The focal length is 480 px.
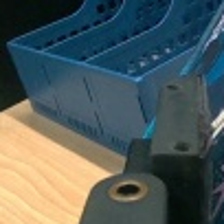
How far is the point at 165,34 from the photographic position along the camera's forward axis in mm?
476

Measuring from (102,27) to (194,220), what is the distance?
0.469 meters

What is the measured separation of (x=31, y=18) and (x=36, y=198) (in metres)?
1.009

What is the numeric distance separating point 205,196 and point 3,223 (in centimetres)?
36.4

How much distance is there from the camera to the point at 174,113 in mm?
92

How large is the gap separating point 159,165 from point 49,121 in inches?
19.65

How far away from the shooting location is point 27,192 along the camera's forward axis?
450 millimetres

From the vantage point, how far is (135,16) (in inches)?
21.60

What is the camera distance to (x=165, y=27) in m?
0.474

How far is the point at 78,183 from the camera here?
0.436m

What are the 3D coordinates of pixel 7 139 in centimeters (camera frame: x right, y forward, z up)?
(-11.1, 56.1, -2.9)

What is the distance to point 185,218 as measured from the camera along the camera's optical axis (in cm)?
7.9

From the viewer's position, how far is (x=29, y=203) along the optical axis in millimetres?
433

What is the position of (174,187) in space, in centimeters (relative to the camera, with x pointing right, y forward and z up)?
(1.0, 7.8, -1.2)

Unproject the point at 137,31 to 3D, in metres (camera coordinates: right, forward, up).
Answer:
(0.031, 0.558, 0.094)

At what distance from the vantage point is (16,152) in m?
0.525
